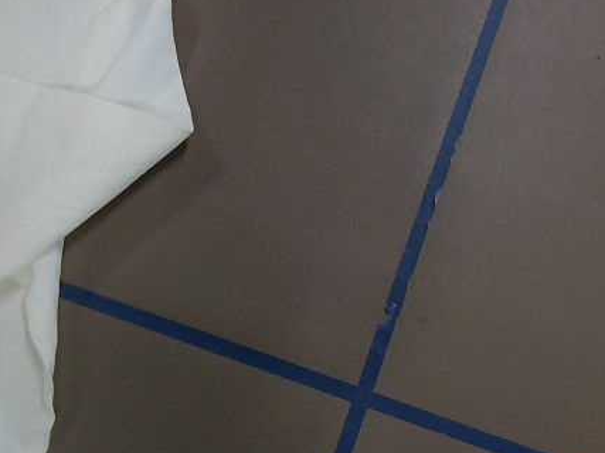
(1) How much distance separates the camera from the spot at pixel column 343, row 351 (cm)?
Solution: I'd estimate 39.8 cm.
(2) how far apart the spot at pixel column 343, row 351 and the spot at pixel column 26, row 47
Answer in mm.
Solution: It comes to 283 mm.
